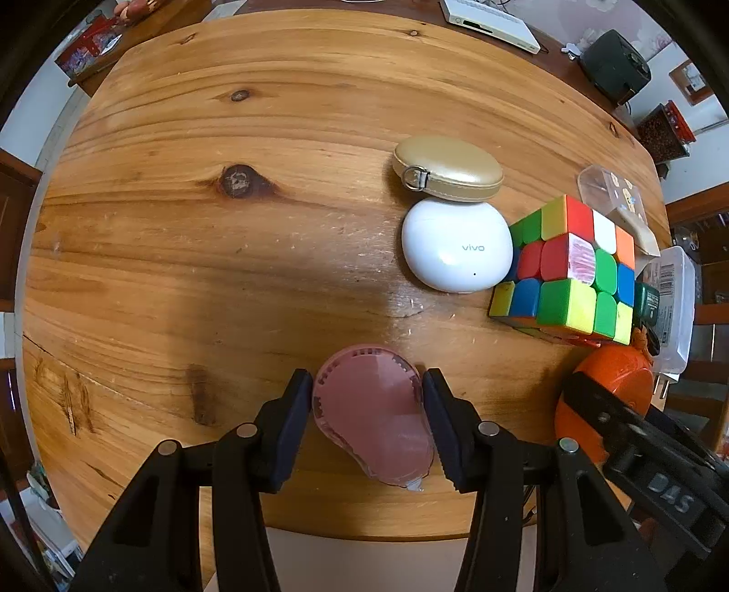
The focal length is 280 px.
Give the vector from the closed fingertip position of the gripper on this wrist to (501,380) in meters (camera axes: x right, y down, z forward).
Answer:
(0.071, 0.005, 0.000)

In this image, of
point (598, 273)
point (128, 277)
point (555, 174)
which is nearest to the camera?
point (598, 273)

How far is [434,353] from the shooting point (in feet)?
0.420

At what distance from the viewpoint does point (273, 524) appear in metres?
0.115

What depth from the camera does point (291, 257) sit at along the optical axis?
0.405 feet

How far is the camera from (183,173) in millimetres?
119

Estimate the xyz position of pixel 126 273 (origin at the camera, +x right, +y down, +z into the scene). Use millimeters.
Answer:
(-134, -18, 114)

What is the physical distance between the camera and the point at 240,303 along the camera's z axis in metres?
0.120

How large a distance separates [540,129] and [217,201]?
0.711 ft

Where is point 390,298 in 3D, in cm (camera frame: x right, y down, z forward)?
(1.1, -0.3, 12.7)

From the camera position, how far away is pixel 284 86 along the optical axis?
0.127 meters

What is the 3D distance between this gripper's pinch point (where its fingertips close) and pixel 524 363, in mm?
86

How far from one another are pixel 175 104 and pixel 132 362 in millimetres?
167

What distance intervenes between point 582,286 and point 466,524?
152 millimetres

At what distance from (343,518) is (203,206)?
7.11 inches

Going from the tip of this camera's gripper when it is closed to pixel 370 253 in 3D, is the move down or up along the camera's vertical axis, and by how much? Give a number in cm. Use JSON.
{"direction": "up", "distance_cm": 5.8}

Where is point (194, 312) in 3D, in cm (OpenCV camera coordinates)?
(-8.3, 0.4, 11.8)

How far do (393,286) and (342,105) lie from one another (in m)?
0.108

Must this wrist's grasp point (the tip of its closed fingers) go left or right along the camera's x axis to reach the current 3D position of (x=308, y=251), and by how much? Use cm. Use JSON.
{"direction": "left", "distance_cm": 2.6}

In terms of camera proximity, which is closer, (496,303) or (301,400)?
(301,400)

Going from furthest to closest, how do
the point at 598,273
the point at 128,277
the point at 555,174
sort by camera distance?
1. the point at 555,174
2. the point at 128,277
3. the point at 598,273

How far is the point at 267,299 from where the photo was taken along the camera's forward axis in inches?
4.79

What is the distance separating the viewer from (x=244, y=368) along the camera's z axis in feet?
0.390

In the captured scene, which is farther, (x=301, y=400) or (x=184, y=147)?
(x=184, y=147)

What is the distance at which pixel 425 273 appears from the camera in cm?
11.2

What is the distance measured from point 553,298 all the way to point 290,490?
0.491 feet
